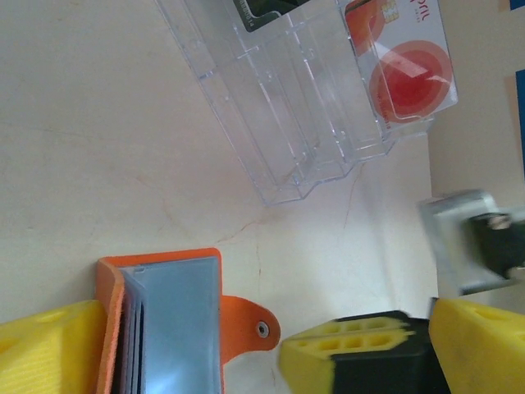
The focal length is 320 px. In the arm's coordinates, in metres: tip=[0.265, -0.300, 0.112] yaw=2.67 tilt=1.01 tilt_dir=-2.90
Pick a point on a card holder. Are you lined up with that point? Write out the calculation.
Card holder: pixel (176, 324)
Spot straight below the gripper: (117, 288)
Error right in the picture ~ 0.030 m
Error up in the picture ~ -0.021 m
Picture right, in the arm's axes = (cos(yaw), sin(yaw)) = (cos(2.67), sin(2.67)) = (-0.891, 0.454)
Picture up, in the arm's axes = (-sin(yaw), cos(yaw)) = (-0.454, -0.891)
Move = error right * picture right + error up * picture up = 0.030 * (-0.891, 0.454) + (-0.021) * (-0.454, -0.891) = (-0.017, 0.032) m
New position = tip + move = (0.265, -0.300) + (-0.017, 0.032) = (0.248, -0.268) m
Length of the move = sqrt((-0.017)**2 + 0.032**2) = 0.036 m
Lined up (within 0.02 m)? 0.036 >= 0.02, so no
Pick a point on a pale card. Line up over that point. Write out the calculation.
Pale card: pixel (402, 61)
Spot straight below the gripper: (117, 288)
Error right in the picture ~ 0.137 m
Error up in the picture ~ 0.138 m
Picture right, in the arm's axes = (cos(yaw), sin(yaw)) = (cos(2.67), sin(2.67)) = (-0.891, 0.454)
Picture up, in the arm's axes = (-sin(yaw), cos(yaw)) = (-0.454, -0.891)
Move = error right * picture right + error up * picture up = 0.137 * (-0.891, 0.454) + 0.138 * (-0.454, -0.891) = (-0.185, -0.061) m
New position = tip + move = (0.265, -0.300) + (-0.185, -0.061) = (0.080, -0.361) m
Length of the move = sqrt((-0.185)**2 + (-0.061)**2) = 0.195 m
Lined up before the move (within 0.02 m)? 0.195 >= 0.02, so no
